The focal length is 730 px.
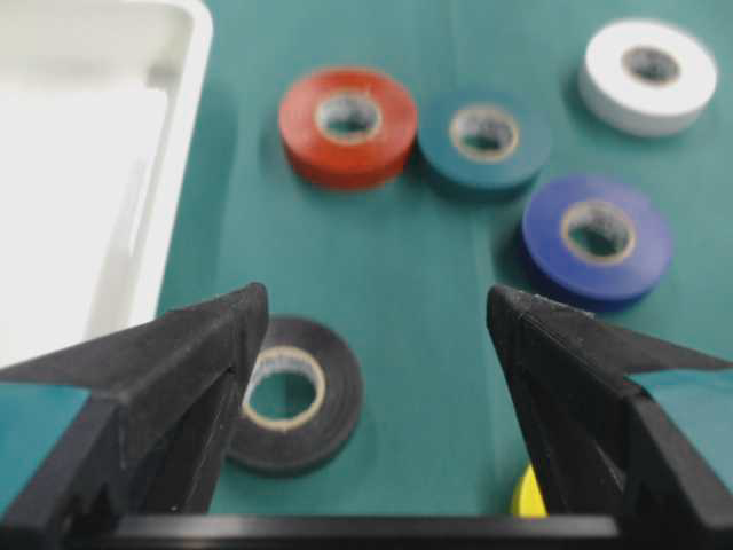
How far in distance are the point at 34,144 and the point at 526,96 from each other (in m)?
0.276

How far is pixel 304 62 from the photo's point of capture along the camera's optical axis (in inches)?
17.11

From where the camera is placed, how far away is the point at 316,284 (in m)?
0.351

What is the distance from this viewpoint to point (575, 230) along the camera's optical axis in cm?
37.3

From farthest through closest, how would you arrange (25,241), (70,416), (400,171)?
(400,171) → (25,241) → (70,416)

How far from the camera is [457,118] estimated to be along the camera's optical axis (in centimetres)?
39.8

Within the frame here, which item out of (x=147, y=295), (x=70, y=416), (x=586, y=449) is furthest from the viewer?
(x=147, y=295)

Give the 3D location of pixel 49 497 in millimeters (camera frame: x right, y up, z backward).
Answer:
(-37, -27, -88)

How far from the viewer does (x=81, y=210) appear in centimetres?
36.6

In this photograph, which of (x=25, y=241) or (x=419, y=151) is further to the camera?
(x=419, y=151)

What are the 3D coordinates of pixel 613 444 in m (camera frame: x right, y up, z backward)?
(0.035, -0.024, -0.099)

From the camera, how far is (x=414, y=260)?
361 millimetres

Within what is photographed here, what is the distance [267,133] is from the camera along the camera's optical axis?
401 millimetres

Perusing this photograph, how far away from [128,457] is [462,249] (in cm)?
28.7

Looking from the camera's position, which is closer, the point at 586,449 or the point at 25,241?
the point at 586,449

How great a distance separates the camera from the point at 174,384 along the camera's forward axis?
0.358 feet

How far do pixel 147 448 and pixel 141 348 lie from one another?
0.061 feet

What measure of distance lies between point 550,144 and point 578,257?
7.4 cm

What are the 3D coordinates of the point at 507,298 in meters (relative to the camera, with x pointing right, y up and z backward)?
(0.031, -0.006, -0.149)

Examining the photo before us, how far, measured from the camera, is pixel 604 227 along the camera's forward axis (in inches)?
14.39

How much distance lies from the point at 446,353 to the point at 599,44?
0.224m

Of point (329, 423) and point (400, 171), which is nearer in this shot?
point (329, 423)

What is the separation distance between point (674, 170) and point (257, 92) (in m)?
0.237
